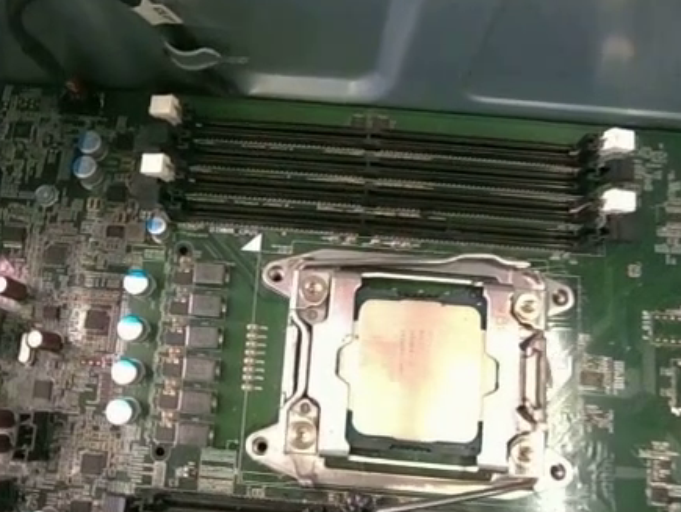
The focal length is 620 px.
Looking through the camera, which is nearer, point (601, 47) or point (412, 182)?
point (601, 47)

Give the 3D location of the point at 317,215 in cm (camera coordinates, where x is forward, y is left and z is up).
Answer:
(21.1, 0.8, 1.4)

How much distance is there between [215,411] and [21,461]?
0.06m

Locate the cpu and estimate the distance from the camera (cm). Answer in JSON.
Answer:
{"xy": [418, 371], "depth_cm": 19.6}

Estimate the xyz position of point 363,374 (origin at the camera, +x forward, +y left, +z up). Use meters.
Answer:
(0.195, -0.007, -0.038)

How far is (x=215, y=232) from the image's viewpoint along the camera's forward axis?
21.1 centimetres

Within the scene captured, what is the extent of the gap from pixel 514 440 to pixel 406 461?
34mm

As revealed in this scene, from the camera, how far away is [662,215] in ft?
0.73

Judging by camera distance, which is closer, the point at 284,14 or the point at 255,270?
the point at 284,14

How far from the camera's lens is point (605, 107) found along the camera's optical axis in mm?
221

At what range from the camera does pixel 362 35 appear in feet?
0.63

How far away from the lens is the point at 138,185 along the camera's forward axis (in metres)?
0.20

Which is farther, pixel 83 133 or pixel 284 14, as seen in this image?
pixel 83 133

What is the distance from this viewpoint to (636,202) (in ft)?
0.67

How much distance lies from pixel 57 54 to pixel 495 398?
179mm

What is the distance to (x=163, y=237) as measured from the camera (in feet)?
0.68

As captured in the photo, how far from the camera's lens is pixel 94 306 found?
0.664 ft

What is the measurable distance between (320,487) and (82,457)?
0.08 metres
